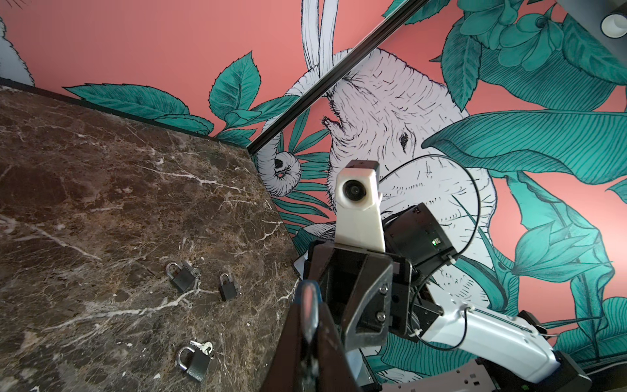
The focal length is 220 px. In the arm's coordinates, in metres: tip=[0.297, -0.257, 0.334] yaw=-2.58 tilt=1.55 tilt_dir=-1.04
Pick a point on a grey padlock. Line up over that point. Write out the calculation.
Grey padlock: pixel (194, 370)
Where the gripper would land: below the image
Gap right in the image ≈ 0.118 m
Gap up in the image ≈ 0.108 m
Image right, in the arm's axes = (cos(yaw), sin(yaw)) = (cos(-2.58), sin(-2.58)) = (-0.846, -0.533)
Image up, in the arm's axes = (-sin(yaw), cos(yaw)) = (0.533, -0.846)
Move = gap right * image right + gap up * image up = 0.118 * (-0.846, -0.533) + 0.108 * (0.533, -0.846) = (-0.042, -0.154) m
New position = tip + move = (0.297, -0.257) + (-0.042, -0.154) = (0.255, -0.411) m
Length of the move = sqrt((-0.042)^2 + (-0.154)^2) = 0.160 m
Lined up to begin with (within 0.02 m)? 0.160 >= 0.02, so no
